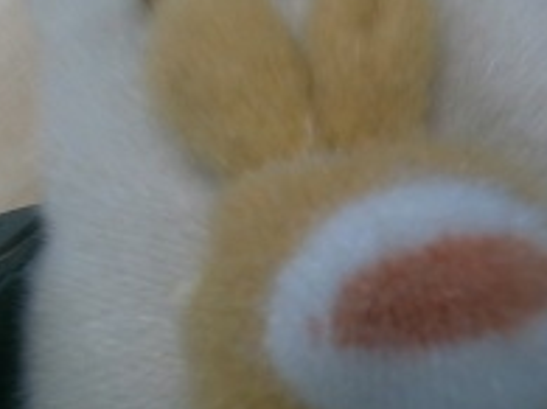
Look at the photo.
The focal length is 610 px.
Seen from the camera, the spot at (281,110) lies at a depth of 7.8 centimeters.
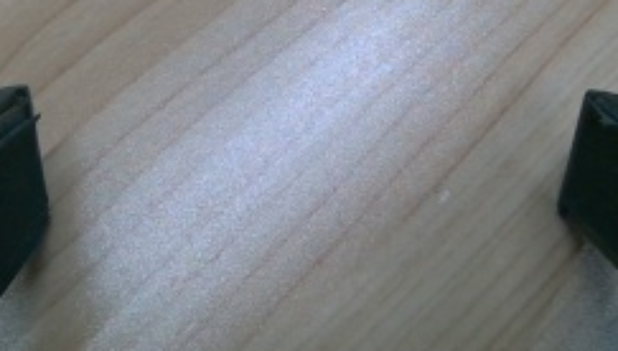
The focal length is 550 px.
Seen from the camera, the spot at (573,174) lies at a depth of 9.4 centimeters.
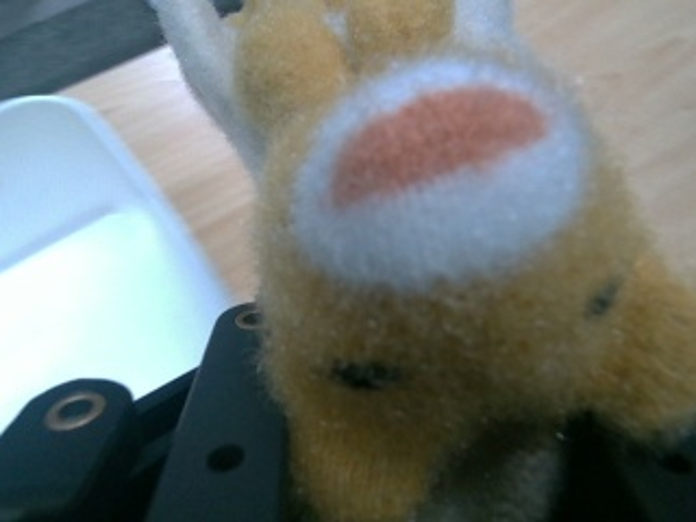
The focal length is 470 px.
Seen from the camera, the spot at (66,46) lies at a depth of 105.7 centimeters.
